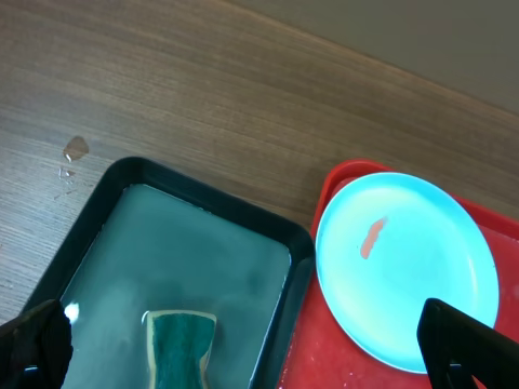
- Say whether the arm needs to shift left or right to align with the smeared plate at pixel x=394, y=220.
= right
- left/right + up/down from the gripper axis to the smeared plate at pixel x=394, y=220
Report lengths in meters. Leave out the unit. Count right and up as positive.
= 0.153, -0.110
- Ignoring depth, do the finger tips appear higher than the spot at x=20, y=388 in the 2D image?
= yes
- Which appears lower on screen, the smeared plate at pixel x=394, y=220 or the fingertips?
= the fingertips
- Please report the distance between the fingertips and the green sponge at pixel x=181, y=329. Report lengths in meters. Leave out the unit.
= 0.194
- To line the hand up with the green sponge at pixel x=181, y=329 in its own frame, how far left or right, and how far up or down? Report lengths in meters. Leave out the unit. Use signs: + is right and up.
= -0.049, -0.139
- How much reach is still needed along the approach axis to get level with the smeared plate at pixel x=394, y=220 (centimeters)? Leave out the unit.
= 24.0
